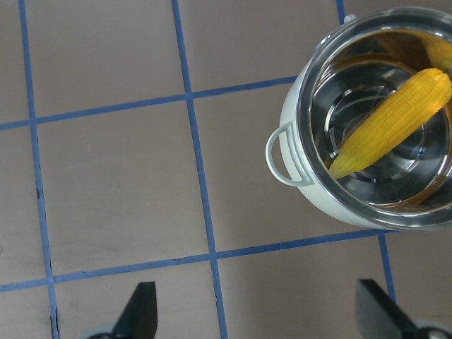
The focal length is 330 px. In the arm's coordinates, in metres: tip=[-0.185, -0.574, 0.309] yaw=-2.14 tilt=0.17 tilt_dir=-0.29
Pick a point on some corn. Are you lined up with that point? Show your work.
Corn: pixel (421, 97)
Going straight down, the gripper lands at: (247, 222)
Offset right in the picture ≈ 0.206 m
Offset up in the picture ≈ 0.152 m
Picture right, in the arm's axes = (cos(yaw), sin(yaw)) = (cos(-2.14), sin(-2.14)) = (-0.539, -0.842)
Picture up, in the arm's axes = (-sin(yaw), cos(yaw)) = (0.842, -0.539)
Move = offset right * picture right + offset up * picture up = 0.206 * (-0.539, -0.842) + 0.152 * (0.842, -0.539) = (0.017, -0.255) m
New position = tip + move = (-0.185, -0.574) + (0.017, -0.255) = (-0.168, -0.829) m
Distance to move = sqrt(0.017^2 + (-0.255)^2) = 0.256 m
Lined up (within 0.02 m)? 0.256 >= 0.02, so no
